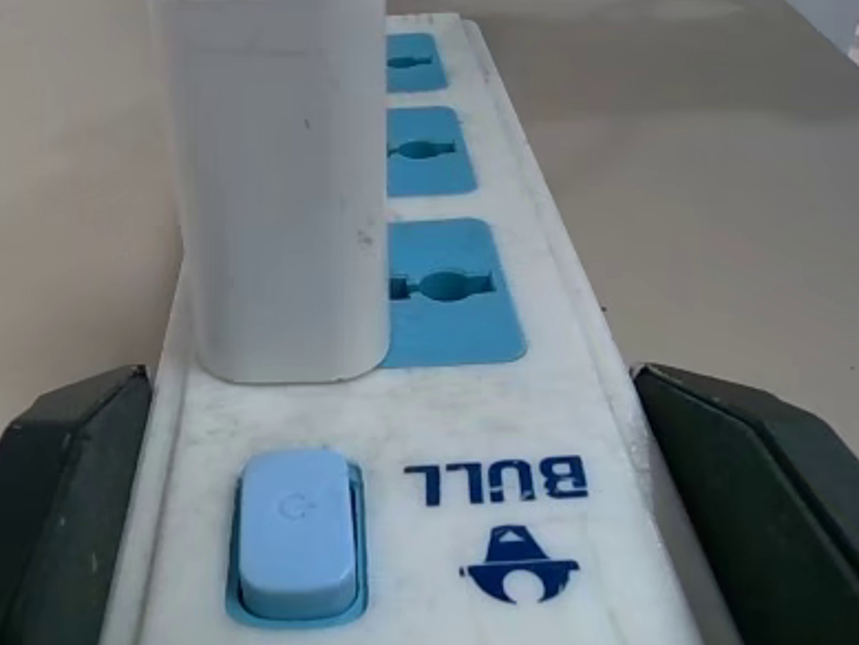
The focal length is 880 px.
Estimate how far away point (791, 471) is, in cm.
7.0
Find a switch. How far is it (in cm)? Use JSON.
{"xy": [297, 557], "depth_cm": 7.5}
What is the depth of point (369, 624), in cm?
7.4
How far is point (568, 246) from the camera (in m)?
0.123
